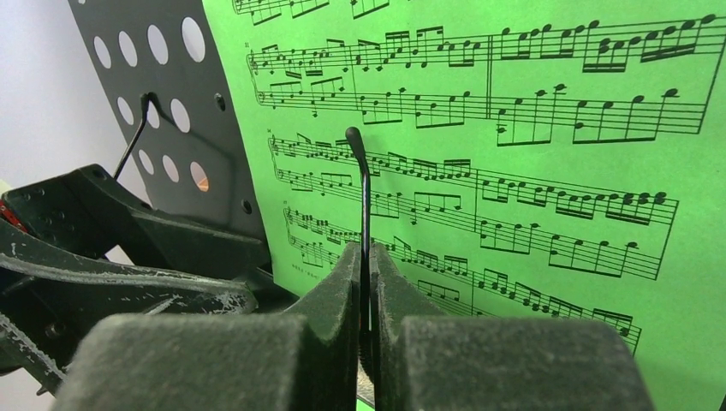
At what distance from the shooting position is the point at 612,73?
9.1 centimetres

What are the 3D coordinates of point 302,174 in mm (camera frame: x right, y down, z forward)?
(-34, -19, 186)

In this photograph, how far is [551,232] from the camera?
117 millimetres

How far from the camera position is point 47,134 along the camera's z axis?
649 millimetres

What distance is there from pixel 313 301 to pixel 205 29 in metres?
0.175

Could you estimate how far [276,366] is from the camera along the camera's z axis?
0.036m

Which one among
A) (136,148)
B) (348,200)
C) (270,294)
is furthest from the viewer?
(136,148)

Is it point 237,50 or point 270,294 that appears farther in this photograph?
point 270,294

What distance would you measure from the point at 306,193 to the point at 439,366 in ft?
0.531

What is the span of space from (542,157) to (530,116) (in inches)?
0.50

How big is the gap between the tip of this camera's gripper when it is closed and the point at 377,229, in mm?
20

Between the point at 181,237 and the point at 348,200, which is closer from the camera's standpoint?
the point at 348,200

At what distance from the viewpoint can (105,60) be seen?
28.7 cm

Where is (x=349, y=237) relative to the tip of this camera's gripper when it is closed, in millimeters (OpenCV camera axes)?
(-8, -3, 32)

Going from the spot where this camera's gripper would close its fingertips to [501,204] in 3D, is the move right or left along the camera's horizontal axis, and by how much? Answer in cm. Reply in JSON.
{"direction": "right", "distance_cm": 4.6}

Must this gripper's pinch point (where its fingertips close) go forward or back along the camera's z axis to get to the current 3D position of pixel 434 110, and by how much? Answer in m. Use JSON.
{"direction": "back", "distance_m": 0.023}

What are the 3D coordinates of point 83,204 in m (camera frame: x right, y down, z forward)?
(-0.165, -0.004, 0.212)

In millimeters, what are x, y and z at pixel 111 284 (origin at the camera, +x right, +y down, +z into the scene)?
(-111, 31, 158)

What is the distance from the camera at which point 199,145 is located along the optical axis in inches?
9.75

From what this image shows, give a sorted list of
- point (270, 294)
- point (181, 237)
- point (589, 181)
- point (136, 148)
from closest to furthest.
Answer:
point (589, 181) < point (181, 237) < point (270, 294) < point (136, 148)

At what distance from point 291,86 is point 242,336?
150 millimetres

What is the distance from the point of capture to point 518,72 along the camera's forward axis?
10.5 cm

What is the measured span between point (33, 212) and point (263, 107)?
4.79 inches

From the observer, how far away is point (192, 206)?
292 millimetres

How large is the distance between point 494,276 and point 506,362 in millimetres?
112

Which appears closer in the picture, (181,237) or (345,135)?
(345,135)

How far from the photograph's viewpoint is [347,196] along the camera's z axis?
0.564 ft
